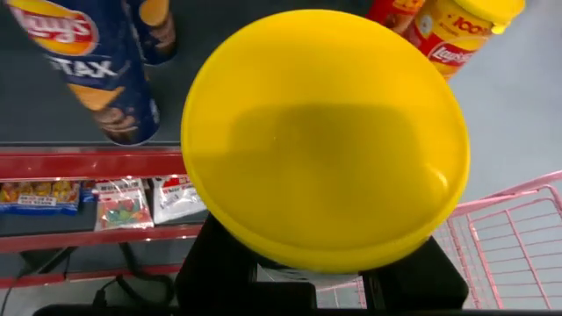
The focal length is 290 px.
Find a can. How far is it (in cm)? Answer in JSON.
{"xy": [79, 29], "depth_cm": 19.7}
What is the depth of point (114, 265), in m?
1.01
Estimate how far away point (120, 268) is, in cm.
100.8
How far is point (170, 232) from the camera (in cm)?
72.2
